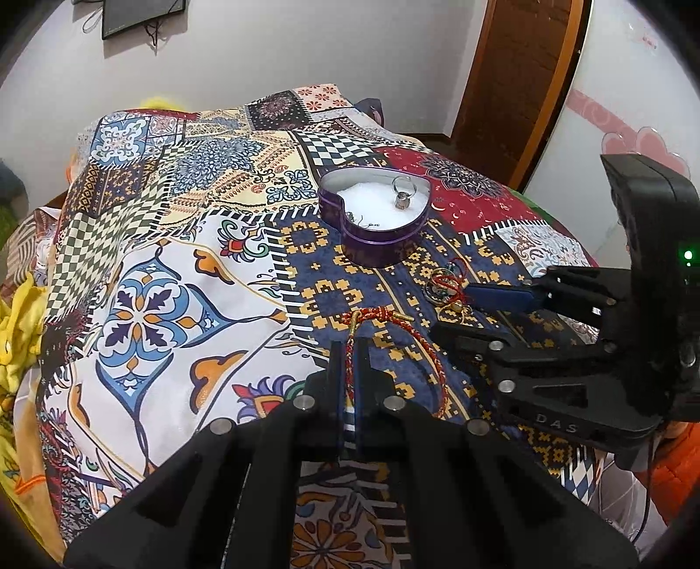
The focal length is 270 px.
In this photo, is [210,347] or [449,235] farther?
[449,235]

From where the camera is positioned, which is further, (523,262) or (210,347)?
(523,262)

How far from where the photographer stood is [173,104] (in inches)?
33.82

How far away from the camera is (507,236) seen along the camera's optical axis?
22.0cm

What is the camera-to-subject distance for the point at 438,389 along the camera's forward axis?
0.139 metres

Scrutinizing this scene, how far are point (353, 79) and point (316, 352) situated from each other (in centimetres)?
165.0

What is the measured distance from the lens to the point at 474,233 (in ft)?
0.746

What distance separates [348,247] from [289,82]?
140.0 cm

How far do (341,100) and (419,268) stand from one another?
2.175 ft

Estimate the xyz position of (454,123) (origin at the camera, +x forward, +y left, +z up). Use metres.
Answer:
(1.801, -0.840, 1.296)

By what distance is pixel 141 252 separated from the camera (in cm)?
15.9

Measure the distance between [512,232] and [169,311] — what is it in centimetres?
28.9

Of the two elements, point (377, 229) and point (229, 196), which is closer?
point (377, 229)

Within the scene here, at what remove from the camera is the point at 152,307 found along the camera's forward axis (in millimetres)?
126

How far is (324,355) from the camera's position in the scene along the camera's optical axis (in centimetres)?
14.3

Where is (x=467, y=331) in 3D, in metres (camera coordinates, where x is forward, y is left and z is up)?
(0.138, -0.065, -0.028)

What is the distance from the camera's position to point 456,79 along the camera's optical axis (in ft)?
4.982

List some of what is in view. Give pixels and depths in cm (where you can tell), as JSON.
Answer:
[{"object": "small charm", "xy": [405, 193], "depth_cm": 22.0}, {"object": "red-and-gold braided cord bracelet", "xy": [396, 346]}, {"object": "patchwork bedspread", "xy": [145, 307], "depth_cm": 12.3}]
